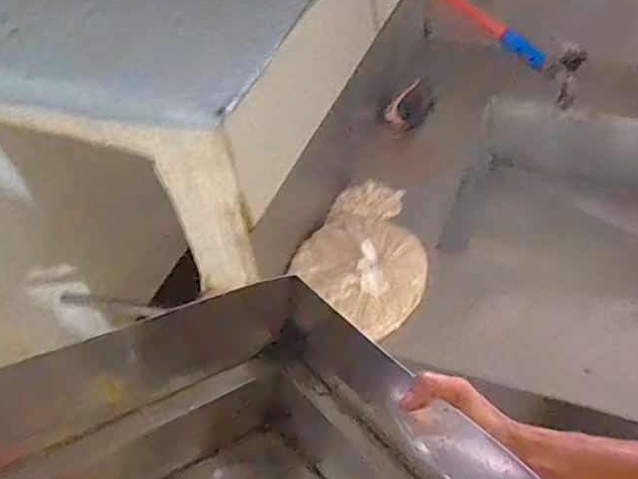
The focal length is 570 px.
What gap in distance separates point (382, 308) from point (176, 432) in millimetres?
342

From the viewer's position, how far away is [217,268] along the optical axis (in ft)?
2.889

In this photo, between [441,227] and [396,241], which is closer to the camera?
[396,241]

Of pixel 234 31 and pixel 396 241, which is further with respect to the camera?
pixel 396 241

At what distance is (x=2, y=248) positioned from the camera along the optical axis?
51.29 inches

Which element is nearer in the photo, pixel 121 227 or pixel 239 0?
pixel 239 0

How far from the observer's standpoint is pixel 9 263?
1315mm

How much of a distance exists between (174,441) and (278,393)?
118 millimetres

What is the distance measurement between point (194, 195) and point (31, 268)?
30.80 inches

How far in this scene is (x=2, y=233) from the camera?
129.8 centimetres

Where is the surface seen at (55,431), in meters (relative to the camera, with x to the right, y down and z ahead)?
(-0.242, 0.178, 0.542)

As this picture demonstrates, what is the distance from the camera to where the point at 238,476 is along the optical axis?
593mm

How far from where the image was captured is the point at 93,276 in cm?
150.2

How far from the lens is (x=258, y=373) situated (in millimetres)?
633

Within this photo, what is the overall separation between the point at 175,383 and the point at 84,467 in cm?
11.2

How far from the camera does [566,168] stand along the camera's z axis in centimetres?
128.1

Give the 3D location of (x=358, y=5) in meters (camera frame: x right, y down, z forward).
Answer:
(0.073, -0.418, 1.022)

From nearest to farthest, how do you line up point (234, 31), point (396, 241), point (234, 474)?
point (234, 474) < point (234, 31) < point (396, 241)

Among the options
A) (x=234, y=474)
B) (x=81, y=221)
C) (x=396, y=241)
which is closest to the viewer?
(x=234, y=474)

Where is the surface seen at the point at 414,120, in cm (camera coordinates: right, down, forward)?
(20.1, -24.8, 117.0)

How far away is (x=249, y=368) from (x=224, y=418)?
0.060 meters

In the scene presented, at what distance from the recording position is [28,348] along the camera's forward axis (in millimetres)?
1351

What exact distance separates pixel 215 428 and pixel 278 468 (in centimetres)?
8.2
